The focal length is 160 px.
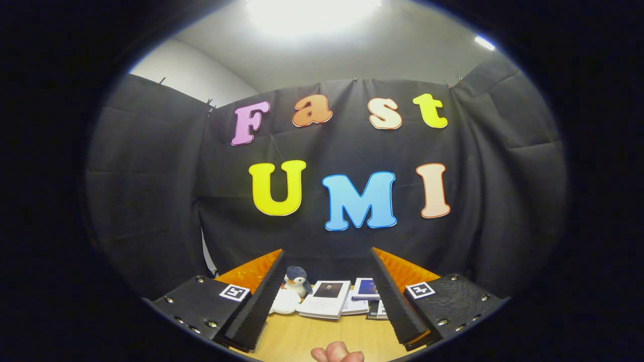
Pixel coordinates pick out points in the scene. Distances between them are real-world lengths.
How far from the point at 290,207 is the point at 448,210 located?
32.88 inches

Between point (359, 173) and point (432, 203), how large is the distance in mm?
417

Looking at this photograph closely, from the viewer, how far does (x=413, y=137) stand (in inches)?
30.06

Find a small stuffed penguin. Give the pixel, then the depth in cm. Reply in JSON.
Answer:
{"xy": [297, 282], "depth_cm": 56.9}

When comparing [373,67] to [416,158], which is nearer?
[416,158]

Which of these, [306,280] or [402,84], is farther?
[402,84]

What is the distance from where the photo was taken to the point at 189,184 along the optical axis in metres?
0.89

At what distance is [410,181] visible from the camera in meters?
0.75

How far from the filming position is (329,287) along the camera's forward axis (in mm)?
617

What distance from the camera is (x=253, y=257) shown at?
859 millimetres

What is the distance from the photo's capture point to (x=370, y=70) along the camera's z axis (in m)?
1.88

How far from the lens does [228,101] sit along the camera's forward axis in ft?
5.55

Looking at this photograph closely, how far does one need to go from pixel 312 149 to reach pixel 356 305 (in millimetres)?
879

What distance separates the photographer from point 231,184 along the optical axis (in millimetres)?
943

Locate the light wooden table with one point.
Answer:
(312,337)

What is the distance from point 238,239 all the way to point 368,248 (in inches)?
30.67

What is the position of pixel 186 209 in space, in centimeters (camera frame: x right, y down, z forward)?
(-98.8, 18.0, 83.7)

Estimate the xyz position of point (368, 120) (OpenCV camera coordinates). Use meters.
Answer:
(0.226, -0.422, 0.823)
